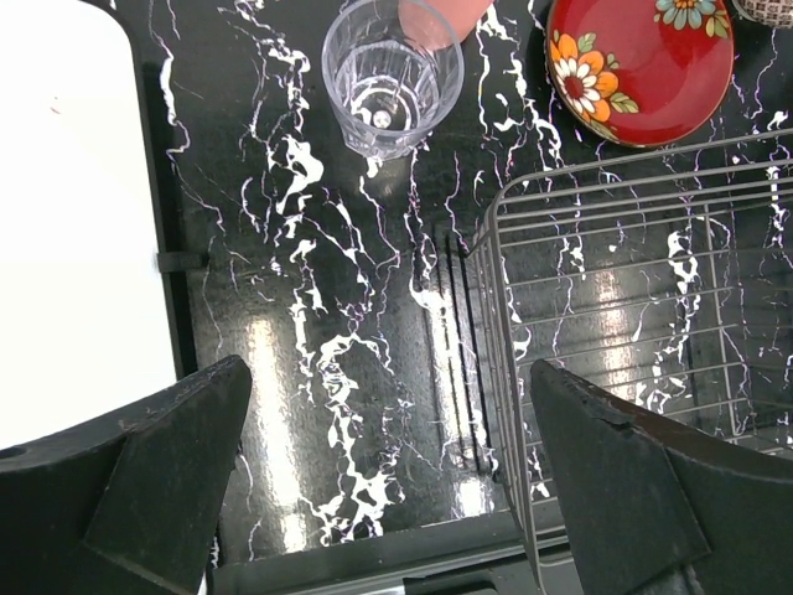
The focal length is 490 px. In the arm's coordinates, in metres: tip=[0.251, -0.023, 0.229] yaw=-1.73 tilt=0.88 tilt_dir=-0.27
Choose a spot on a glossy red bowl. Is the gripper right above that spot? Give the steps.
Glossy red bowl: pixel (639, 68)
Spot straight below the gripper: (358, 328)
Offset right in the picture ≈ 0.226 m
Offset up in the picture ≈ 0.212 m
Picture right, in the arm's axes = (cos(yaw), sin(yaw)) = (cos(-1.73), sin(-1.73)) = (-0.159, -0.987)
Picture up, in the arm's axes = (-sin(yaw), cos(yaw)) = (0.987, -0.159)
Move = offset right × picture right + offset up × picture up = 0.226 × (-0.159, -0.987) + 0.212 × (0.987, -0.159) = (0.173, -0.257) m
New position = tip + move = (0.251, -0.023) + (0.173, -0.257) = (0.424, -0.280) m
Distance to move = √(0.173² + (-0.257)²) = 0.310 m
Lined up (within 0.02 m)? 0.310 ≥ 0.02, so no
